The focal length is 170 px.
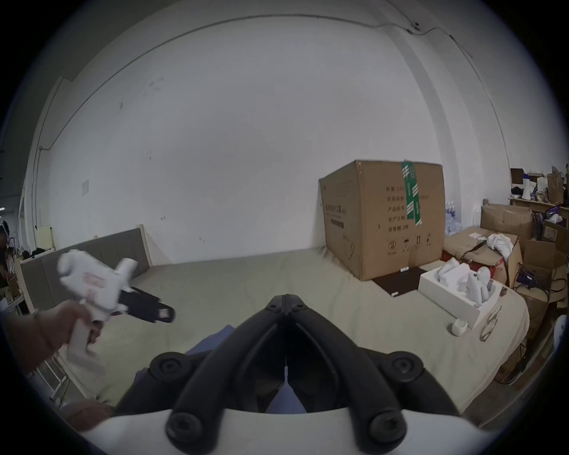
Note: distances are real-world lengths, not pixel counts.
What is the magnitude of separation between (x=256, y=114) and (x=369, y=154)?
921 millimetres

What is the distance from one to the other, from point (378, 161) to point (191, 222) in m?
1.270

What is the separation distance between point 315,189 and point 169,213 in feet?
3.793

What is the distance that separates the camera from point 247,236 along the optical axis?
120.7 centimetres

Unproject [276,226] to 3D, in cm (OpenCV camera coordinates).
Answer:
(-6.0, -0.7, 120.7)

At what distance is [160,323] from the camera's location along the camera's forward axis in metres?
0.443

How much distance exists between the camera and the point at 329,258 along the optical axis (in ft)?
3.142

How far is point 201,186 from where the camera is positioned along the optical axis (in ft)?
3.732

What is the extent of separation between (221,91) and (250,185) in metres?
0.880

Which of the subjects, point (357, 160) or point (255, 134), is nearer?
point (357, 160)

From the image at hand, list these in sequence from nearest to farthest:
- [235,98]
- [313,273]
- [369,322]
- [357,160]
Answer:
[369,322] < [357,160] < [313,273] < [235,98]

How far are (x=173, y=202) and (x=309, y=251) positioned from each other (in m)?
1.110

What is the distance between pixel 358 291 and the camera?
568mm

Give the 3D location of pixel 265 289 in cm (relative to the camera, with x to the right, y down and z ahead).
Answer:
(-7.8, 26.3, 67.8)

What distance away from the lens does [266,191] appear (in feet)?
3.833

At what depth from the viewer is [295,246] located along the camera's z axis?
48.53 inches

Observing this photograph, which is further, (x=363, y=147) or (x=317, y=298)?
(x=363, y=147)

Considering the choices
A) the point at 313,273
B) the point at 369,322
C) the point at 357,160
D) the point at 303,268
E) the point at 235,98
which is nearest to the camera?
the point at 369,322

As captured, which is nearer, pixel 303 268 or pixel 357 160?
pixel 357 160

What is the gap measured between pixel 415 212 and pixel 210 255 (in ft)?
4.384

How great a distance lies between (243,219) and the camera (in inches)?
46.82

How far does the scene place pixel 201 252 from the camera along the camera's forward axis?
47.56 inches

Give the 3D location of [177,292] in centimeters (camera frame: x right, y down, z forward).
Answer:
(-53.2, 32.4, 69.4)
